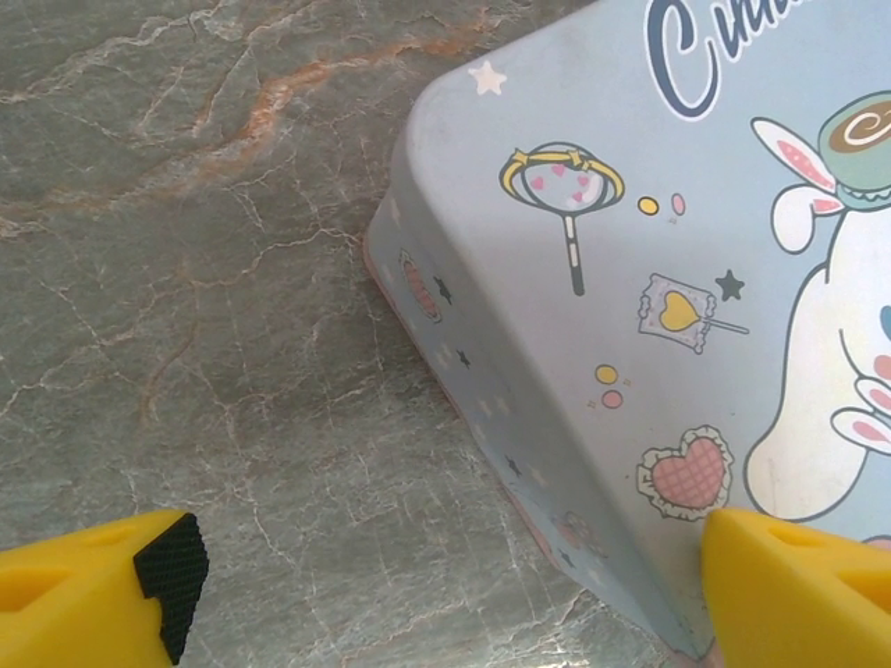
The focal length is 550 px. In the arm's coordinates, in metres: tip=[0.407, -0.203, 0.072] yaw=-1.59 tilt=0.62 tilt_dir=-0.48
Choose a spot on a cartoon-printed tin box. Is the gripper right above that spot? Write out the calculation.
Cartoon-printed tin box: at (629, 235)
Where the gripper would land: (381, 479)
Error right in the picture ≈ 0.030 m
Error up in the picture ≈ 0.052 m
Picture right, in the arm's axes = (cos(yaw), sin(yaw)) = (cos(-1.59), sin(-1.59)) = (-0.019, -1.000)
Picture up, in the arm's axes = (-sin(yaw), cos(yaw)) = (1.000, -0.019)
Move = error right * picture right + error up * picture up = 0.030 * (-0.019, -1.000) + 0.052 * (1.000, -0.019) = (0.051, -0.031) m
Goal = tip + move = (0.407, -0.203) + (0.051, -0.031) = (0.458, -0.234) m
Length of the move = sqrt(0.051^2 + (-0.031)^2) = 0.060 m
Lined up (within 0.02 m)? 0.060 >= 0.02, so no
